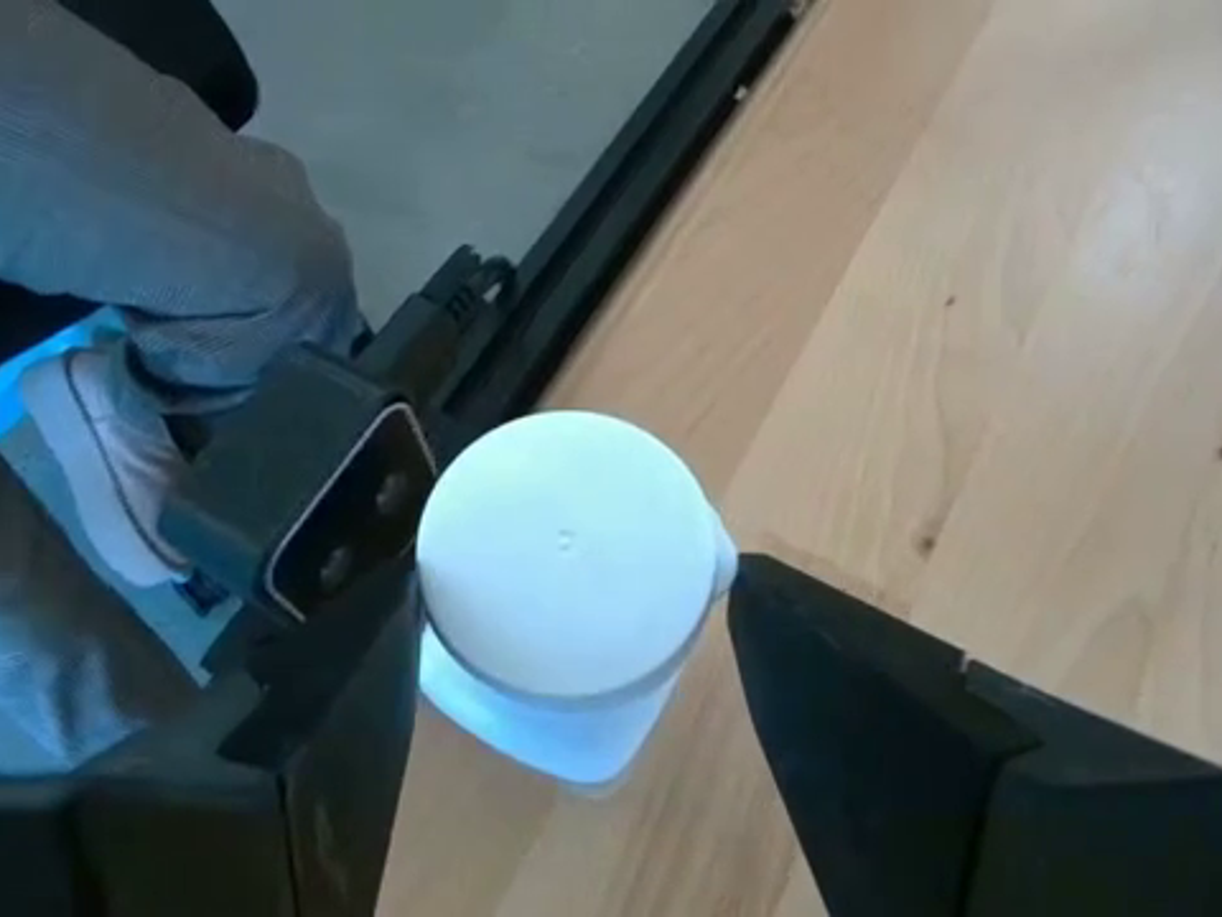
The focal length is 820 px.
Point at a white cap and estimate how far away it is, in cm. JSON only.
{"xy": [576, 556], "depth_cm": 10.8}
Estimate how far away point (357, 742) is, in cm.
7.2
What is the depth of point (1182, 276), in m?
0.209
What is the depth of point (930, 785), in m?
0.068
